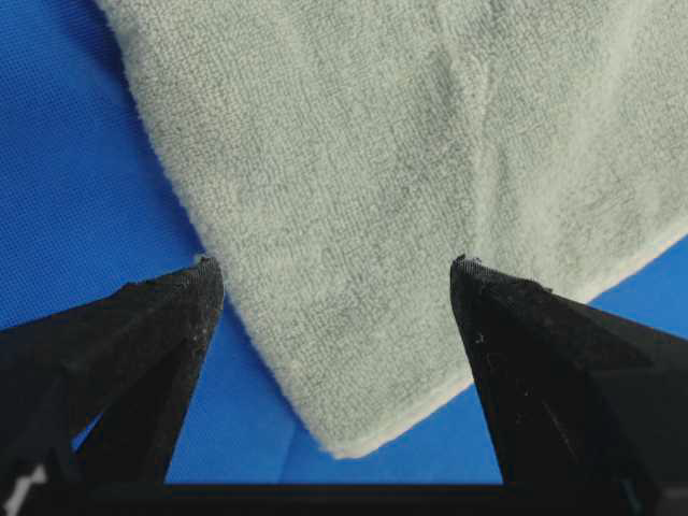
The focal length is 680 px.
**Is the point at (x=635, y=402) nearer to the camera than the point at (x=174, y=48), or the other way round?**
The point at (x=635, y=402)

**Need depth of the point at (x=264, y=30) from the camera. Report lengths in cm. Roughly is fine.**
24 cm

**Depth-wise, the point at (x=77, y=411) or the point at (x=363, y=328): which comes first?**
The point at (x=77, y=411)

